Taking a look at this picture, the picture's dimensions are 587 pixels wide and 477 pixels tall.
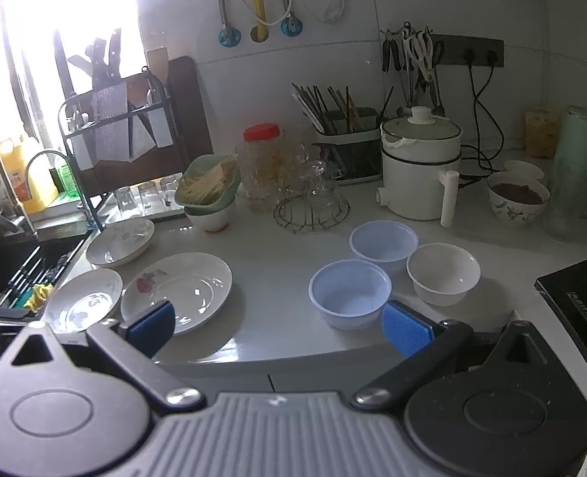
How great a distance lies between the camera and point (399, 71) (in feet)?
2.298

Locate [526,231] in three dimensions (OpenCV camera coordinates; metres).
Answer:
(0.487, -0.008, 0.540)

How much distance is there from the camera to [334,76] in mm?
740

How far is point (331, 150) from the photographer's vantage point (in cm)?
74.6

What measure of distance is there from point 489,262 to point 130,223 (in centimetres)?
80.4

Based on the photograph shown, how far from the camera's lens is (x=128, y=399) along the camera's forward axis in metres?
0.050

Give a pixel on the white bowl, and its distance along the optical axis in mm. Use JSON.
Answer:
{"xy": [444, 273], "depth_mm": 486}

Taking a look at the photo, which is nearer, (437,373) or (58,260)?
(437,373)

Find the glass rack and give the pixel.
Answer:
[311,214]

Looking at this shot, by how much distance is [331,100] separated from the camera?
0.754m

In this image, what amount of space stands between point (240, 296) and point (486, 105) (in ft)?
2.888

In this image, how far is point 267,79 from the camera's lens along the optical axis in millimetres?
736

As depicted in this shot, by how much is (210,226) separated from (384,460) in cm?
65.9

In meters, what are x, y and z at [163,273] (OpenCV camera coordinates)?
(-0.244, 0.068, 0.567)

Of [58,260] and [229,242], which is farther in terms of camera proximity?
[58,260]

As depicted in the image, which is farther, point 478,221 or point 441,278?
point 478,221

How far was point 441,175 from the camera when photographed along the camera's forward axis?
54.0 cm

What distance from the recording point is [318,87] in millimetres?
752

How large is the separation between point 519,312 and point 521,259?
0.447 feet
